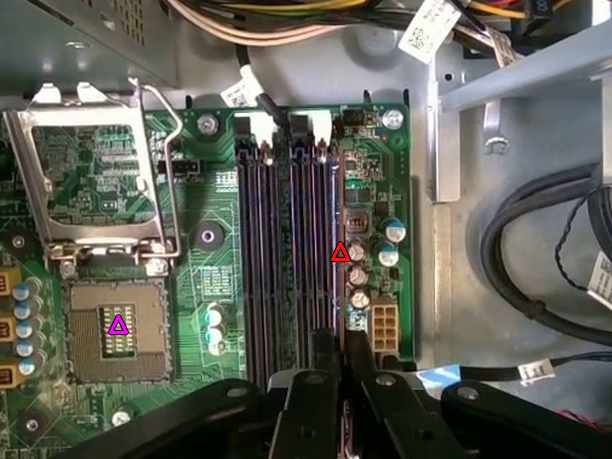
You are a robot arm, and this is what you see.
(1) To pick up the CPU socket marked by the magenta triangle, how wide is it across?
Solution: Something like 40 millimetres.
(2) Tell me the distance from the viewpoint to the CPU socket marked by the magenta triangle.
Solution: 189 millimetres from the camera.
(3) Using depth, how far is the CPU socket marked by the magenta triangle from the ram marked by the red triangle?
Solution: Estimated: 93 millimetres.
